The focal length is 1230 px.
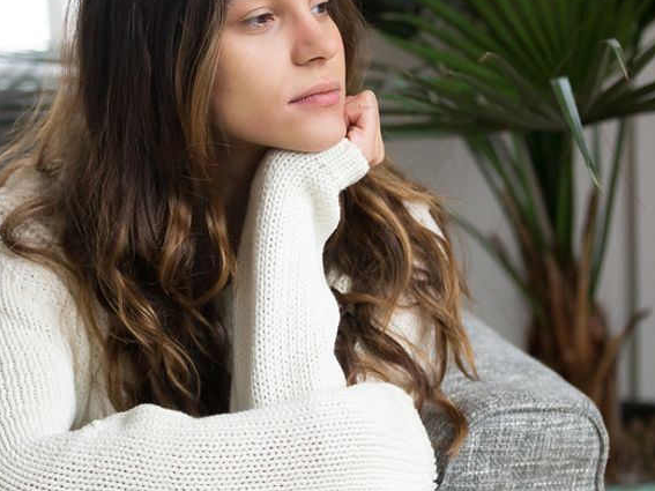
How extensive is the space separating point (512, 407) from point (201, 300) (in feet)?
1.10

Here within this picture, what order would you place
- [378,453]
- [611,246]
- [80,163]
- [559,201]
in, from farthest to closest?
[611,246] → [559,201] → [80,163] → [378,453]

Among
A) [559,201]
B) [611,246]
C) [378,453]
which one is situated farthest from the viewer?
[611,246]

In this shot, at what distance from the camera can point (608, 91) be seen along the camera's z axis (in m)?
1.41

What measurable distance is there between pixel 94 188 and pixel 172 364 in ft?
0.65

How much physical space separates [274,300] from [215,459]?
19 centimetres

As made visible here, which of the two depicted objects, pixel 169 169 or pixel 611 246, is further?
pixel 611 246

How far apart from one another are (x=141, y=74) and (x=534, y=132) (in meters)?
0.66

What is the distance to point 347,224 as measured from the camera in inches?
54.3

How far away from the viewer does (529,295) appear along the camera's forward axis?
69.3 inches

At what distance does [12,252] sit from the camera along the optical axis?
3.97ft

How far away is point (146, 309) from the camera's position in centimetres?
125

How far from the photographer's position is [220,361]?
4.39 ft

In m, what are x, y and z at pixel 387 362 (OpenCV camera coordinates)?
(0.06, 0.12, 1.30)

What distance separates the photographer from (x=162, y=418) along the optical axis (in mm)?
1084

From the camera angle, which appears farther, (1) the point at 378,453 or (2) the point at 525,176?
(2) the point at 525,176

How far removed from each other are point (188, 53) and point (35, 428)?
371mm

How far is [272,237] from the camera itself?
120cm

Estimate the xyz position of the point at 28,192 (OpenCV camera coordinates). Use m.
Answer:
(-0.32, -0.06, 1.32)

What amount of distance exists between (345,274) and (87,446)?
40 centimetres

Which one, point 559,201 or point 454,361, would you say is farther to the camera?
point 559,201

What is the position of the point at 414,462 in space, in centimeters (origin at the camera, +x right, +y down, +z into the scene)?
(8, 20, 112)

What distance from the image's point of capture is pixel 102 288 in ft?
4.07
